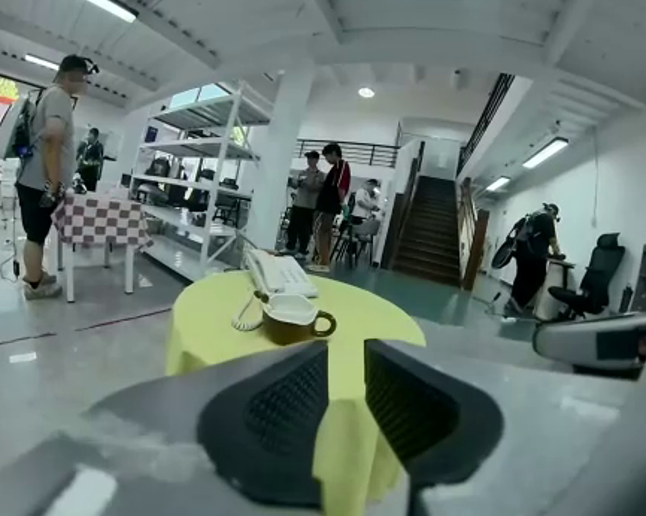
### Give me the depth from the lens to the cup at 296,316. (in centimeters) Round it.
It's 40 centimeters away.

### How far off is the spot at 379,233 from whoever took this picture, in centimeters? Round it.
Looks like 360 centimeters.

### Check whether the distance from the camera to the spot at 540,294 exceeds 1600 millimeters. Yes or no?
yes

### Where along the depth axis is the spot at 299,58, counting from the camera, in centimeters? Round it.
The camera is 179 centimeters from the spot at 299,58.

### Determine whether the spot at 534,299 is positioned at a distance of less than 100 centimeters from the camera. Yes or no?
no

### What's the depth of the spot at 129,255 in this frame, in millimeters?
Estimated at 1513 millimeters.

